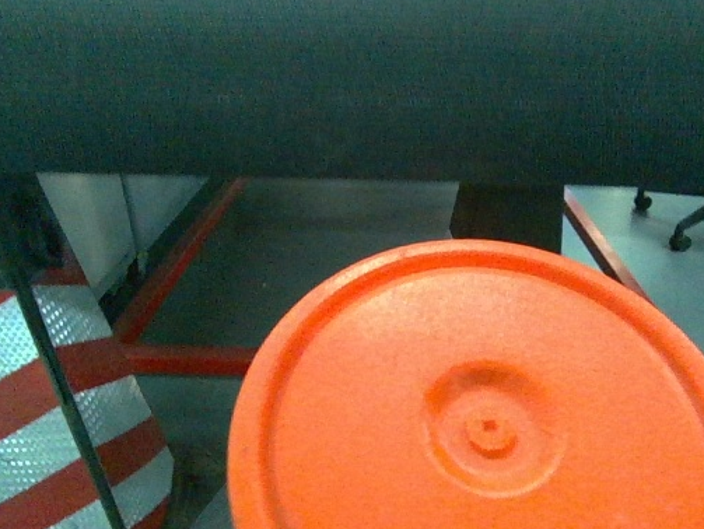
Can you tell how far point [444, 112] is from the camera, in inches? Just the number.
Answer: 8.7
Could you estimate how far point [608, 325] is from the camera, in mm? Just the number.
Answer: 63
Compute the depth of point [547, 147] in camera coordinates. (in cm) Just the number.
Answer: 22.9
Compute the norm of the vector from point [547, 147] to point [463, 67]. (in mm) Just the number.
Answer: 49
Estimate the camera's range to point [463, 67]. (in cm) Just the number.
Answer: 21.1
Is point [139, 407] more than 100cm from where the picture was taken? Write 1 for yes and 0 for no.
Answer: 0
